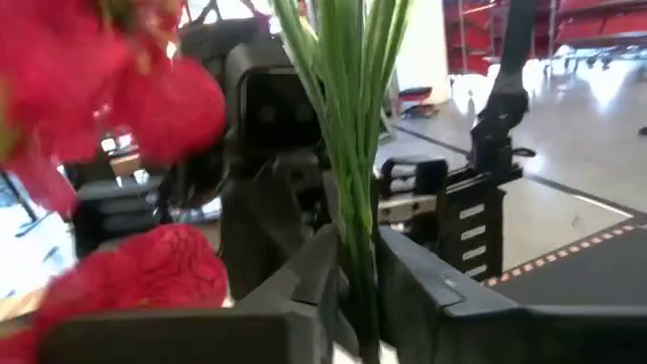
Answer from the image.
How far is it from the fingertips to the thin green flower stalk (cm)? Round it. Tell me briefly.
The thin green flower stalk is 6 centimetres away.
